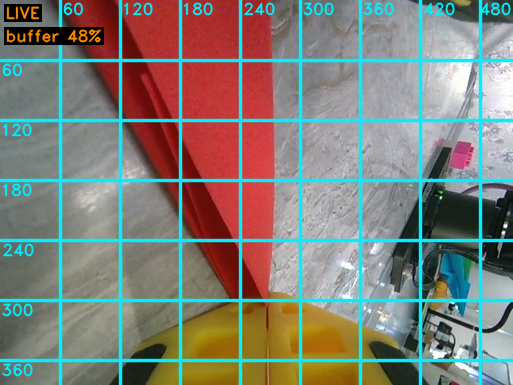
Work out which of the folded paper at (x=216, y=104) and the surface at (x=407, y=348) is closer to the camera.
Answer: The folded paper at (x=216, y=104)
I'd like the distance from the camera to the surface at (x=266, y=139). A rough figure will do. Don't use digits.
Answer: Seventy-six millimetres
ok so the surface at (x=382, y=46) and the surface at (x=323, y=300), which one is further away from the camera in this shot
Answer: The surface at (x=323, y=300)
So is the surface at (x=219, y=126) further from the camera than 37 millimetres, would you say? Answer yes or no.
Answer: Yes
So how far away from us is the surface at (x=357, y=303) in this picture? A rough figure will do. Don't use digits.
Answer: Two hundred twenty-four millimetres
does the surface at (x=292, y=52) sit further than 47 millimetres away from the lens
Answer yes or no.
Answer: Yes
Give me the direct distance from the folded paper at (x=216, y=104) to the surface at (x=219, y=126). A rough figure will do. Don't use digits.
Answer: Four millimetres
